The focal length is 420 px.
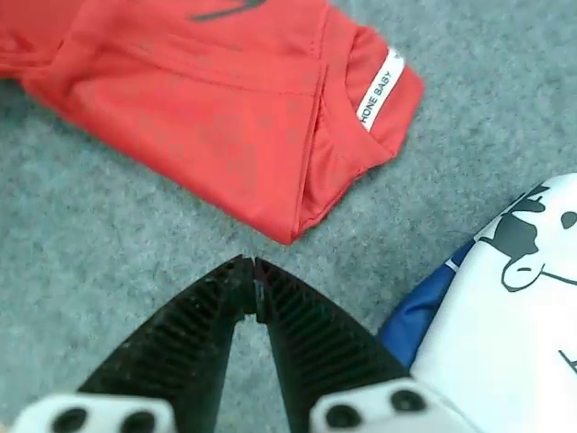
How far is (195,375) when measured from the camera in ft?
0.281

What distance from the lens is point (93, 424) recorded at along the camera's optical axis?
0.229 ft

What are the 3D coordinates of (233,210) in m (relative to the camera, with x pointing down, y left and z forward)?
(-0.003, 0.026, 0.195)

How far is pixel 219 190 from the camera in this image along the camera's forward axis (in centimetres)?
19.4

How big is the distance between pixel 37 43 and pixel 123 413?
176 mm

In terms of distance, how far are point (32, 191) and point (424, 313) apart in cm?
21.1

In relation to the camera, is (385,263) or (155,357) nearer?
(155,357)

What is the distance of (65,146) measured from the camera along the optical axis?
199 millimetres

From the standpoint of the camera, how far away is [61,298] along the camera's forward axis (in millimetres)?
207

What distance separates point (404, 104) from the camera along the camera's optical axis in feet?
0.707

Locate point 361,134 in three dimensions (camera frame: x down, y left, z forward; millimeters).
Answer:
(-41, -36, 209)

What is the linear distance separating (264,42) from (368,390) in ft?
0.571

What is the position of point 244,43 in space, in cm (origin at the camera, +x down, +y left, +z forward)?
(-8.4, 2.1, 20.3)

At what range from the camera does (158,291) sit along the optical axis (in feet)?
0.717

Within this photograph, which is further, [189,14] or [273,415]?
[273,415]

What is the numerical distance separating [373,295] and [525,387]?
92mm

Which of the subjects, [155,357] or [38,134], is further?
[38,134]

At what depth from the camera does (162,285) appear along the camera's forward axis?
219 millimetres

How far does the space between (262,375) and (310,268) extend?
0.066 m

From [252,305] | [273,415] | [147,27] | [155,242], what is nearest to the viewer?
[252,305]

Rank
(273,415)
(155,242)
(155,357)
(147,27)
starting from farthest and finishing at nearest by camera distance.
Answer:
(273,415) → (155,242) → (147,27) → (155,357)

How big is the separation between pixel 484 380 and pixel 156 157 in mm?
200

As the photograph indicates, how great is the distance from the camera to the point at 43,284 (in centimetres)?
20.4
